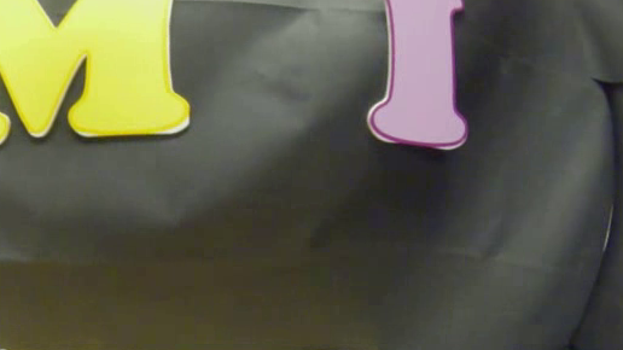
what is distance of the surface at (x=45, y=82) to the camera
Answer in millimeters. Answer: 403 mm
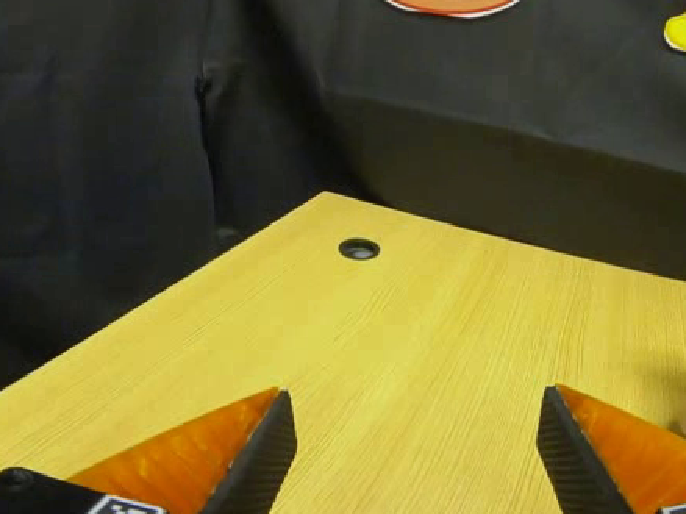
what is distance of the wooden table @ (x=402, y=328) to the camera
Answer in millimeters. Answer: 518 mm
